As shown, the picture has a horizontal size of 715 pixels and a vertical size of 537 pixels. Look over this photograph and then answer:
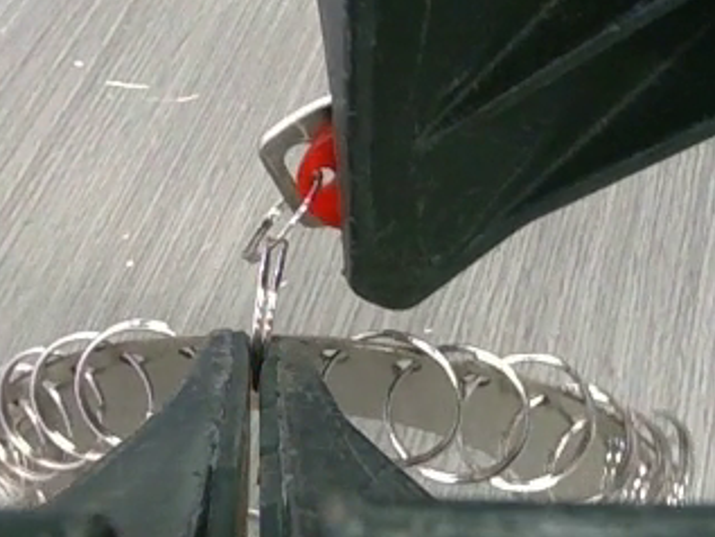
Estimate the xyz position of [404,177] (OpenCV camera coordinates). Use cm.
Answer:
(0.6, -1.3, 13.8)

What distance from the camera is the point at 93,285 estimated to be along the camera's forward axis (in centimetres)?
32.0

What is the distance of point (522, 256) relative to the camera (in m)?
0.325

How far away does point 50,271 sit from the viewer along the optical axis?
1.059 feet

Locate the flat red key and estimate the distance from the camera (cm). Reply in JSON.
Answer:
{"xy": [321, 174], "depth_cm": 14.9}

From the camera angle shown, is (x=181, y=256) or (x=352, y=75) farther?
(x=181, y=256)

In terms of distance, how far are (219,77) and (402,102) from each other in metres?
0.259

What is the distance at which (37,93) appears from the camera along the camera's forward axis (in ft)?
1.213

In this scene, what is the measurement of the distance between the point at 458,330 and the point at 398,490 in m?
0.225

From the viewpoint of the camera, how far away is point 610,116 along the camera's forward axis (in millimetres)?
137

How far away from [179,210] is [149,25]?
3.90 inches

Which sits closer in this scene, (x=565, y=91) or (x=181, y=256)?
(x=565, y=91)

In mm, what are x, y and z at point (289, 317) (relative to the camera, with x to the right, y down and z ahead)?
(-22, 15, 313)

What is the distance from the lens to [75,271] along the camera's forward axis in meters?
0.323

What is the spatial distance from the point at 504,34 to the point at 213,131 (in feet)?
0.804

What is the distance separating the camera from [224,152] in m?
0.352

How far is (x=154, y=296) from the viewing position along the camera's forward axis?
31.7 centimetres
